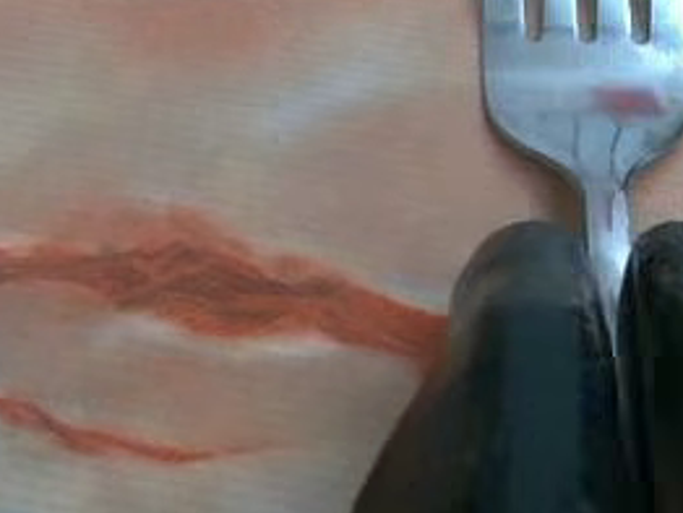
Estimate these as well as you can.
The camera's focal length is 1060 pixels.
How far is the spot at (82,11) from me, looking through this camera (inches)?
about 5.1 in
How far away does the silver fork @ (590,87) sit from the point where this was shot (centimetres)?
about 12.2 cm
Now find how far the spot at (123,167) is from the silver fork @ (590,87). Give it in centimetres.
about 5.3 cm
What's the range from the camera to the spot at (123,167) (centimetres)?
about 11.9 cm
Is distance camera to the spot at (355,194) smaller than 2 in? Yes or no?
no
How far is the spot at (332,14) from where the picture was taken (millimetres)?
about 126 mm
